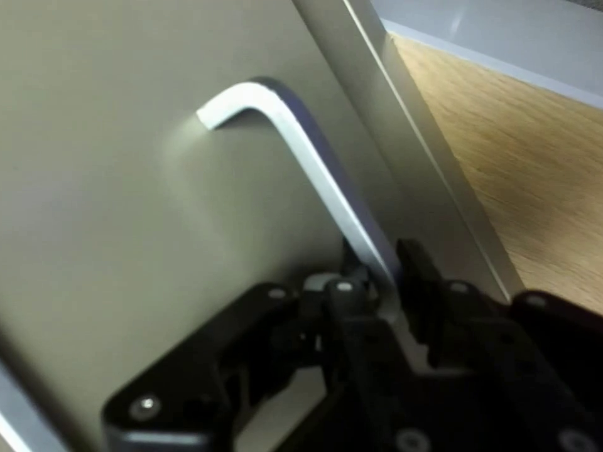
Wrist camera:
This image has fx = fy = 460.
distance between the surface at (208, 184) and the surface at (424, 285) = 76mm
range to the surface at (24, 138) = 121mm
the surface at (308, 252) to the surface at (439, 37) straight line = 243mm
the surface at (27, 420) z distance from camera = 108mm
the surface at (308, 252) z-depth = 172mm
